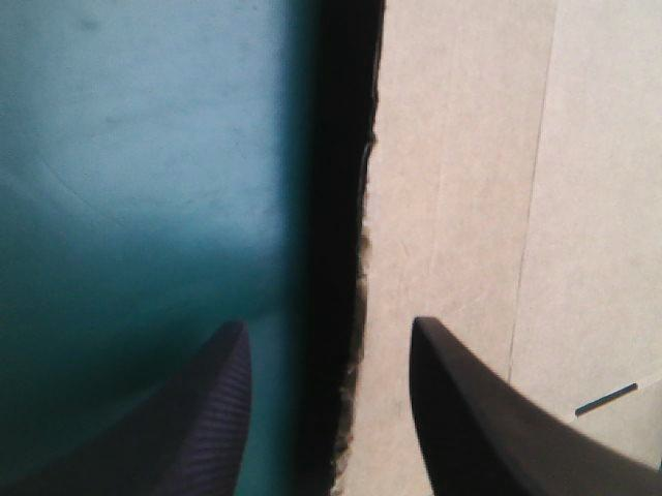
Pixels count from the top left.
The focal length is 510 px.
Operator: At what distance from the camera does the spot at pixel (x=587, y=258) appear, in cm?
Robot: Somewhere near 23.3 cm.
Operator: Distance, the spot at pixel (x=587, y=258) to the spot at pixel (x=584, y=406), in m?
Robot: The distance is about 0.078 m.
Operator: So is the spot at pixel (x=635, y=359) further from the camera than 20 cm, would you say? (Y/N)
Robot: Y.
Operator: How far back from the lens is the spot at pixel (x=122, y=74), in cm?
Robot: Its depth is about 11.2 cm.
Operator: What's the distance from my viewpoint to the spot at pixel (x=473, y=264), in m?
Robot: Roughly 0.186 m.
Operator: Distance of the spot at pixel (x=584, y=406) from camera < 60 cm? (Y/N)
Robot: Y.
